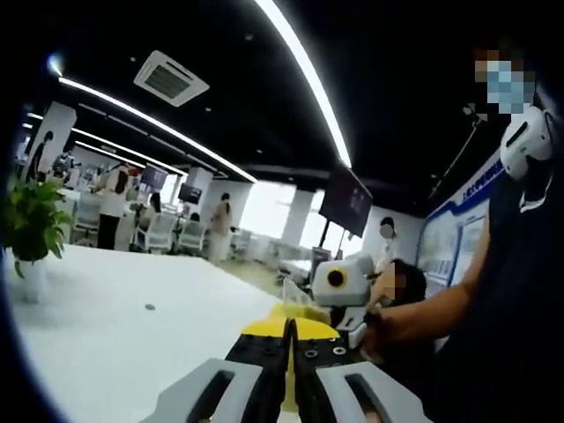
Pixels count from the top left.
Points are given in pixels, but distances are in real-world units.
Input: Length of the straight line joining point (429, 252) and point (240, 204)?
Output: Approx. 5.44 metres.
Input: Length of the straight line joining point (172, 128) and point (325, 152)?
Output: Approx. 3.28 metres.
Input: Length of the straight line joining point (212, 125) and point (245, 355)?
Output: Approx. 4.03 metres.
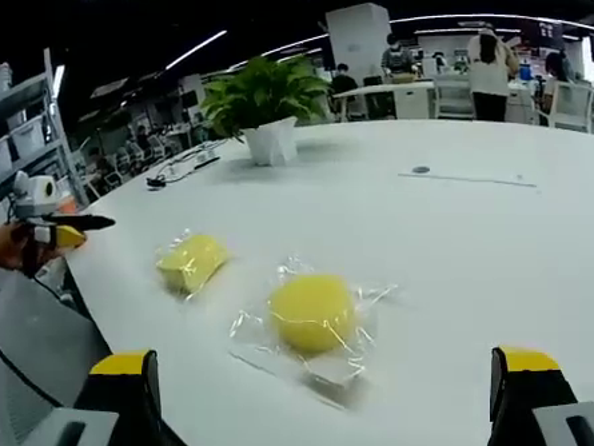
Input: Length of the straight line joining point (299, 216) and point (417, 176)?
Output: Approx. 0.25 metres.
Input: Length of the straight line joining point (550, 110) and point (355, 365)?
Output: Approx. 2.69 metres.
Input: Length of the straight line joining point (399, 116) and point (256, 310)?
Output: Approx. 3.12 metres.
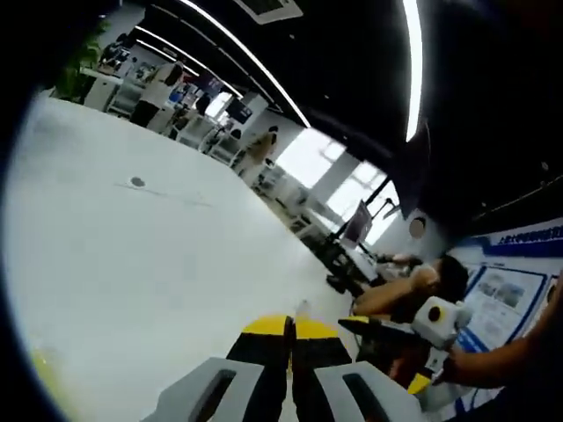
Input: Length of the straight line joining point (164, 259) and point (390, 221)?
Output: Approx. 4.61 metres.
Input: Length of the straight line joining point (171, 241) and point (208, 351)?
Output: Approx. 0.21 metres.
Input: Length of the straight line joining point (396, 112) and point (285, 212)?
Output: Approx. 3.39 metres.
